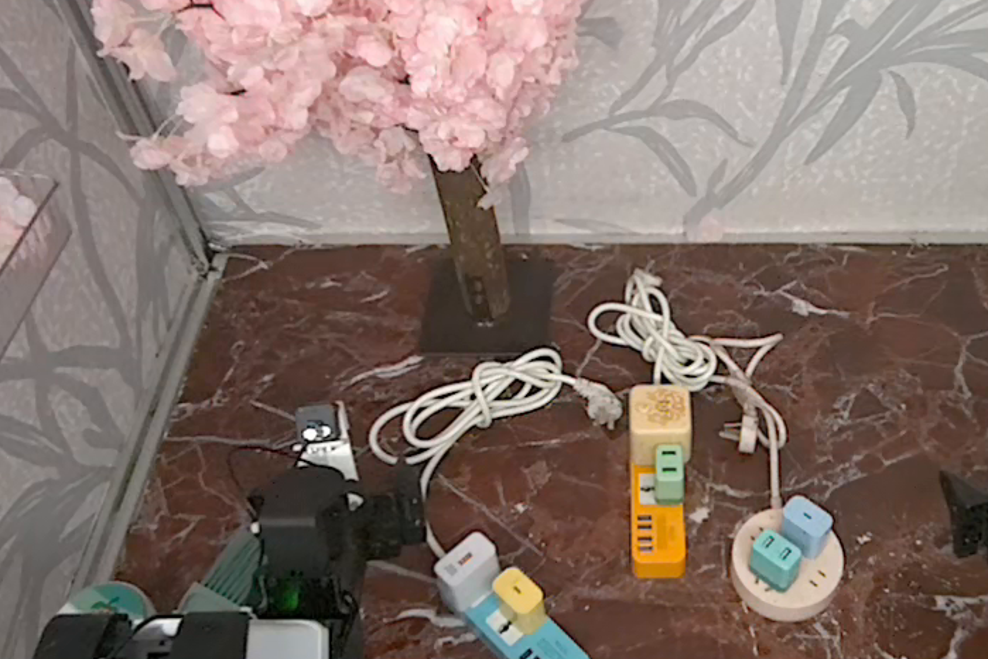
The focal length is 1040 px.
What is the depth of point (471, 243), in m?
1.06
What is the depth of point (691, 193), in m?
1.22
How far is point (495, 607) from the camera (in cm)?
89.7
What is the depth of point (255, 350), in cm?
113.6
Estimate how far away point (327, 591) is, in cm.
73.8
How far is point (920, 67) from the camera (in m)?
1.10
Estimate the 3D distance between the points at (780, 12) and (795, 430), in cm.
42.3
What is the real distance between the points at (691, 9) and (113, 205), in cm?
64.1
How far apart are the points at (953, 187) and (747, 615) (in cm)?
57.8
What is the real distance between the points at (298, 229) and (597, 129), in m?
0.39
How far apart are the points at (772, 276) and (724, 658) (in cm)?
46.1
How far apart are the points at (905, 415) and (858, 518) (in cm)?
13.4
